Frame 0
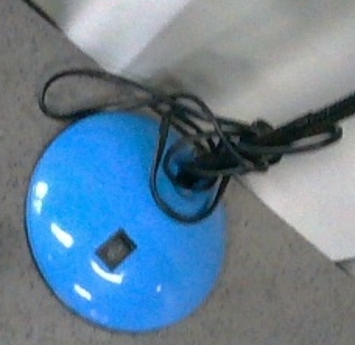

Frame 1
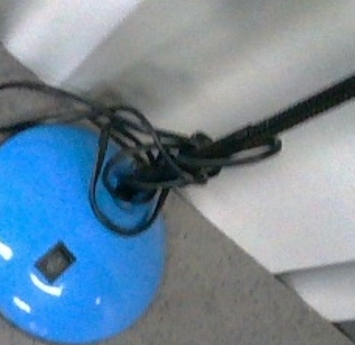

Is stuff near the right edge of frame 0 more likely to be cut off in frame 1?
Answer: No
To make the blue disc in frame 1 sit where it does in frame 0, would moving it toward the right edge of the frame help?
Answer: Yes
